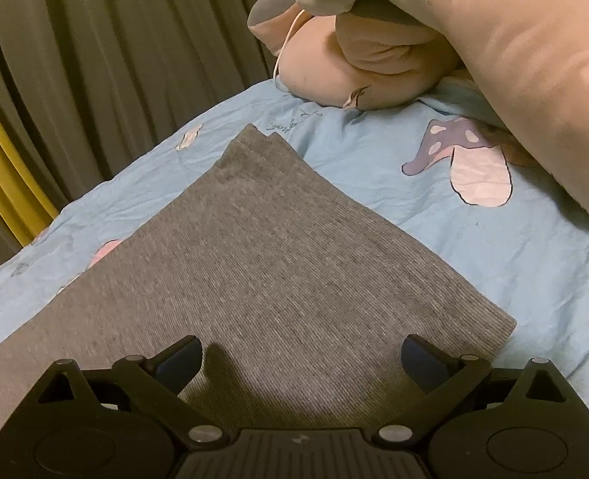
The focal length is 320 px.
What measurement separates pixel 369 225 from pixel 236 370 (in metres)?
0.117

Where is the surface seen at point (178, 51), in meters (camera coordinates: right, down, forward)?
(-0.430, -0.719, 0.999)

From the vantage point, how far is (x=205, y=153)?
1.234 feet

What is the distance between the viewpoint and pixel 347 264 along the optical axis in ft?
0.602

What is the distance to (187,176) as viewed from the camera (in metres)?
0.344

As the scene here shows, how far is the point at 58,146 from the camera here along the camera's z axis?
89.4cm

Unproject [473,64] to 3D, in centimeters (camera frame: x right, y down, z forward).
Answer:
(12.9, -13.0, 18.0)

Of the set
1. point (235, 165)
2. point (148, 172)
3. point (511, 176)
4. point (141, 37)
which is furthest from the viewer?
point (141, 37)

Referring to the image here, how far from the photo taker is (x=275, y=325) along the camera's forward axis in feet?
0.552

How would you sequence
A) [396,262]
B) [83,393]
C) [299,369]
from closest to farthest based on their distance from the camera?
[83,393]
[299,369]
[396,262]

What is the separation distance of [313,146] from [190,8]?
1082 mm

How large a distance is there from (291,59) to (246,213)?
26.7 centimetres

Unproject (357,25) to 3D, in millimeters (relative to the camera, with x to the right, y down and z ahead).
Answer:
(61, -209, 256)

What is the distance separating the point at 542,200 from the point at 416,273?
124 mm

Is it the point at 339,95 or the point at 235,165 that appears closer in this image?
the point at 235,165

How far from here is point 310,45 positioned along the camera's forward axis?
13.51 inches

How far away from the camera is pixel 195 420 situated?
2.29 inches

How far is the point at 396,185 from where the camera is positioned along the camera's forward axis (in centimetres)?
24.4

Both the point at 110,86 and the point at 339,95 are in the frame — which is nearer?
the point at 339,95

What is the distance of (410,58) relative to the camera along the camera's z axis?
0.278 meters

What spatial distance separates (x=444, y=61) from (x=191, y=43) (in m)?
1.050

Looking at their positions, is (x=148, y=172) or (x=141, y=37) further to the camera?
(x=141, y=37)

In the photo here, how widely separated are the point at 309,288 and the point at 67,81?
3.907 feet
